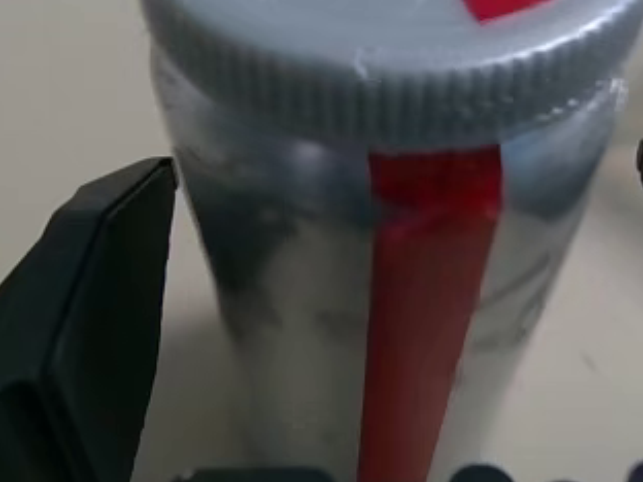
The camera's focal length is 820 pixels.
I'd like the distance from the camera to the spot at (122,114). A rough figure will do.
20 centimetres from the camera.
Estimate how far from the lens the spot at (104,412) is. A rough figure will do.
Looks like 9 centimetres.
Is the spot at (83,472) further away from the camera than the spot at (54,93)? (Y/N)
N
Tell me how far it is between the spot at (54,93) and the spot at (77,250). A rough figure will do.
About 12 centimetres apart.
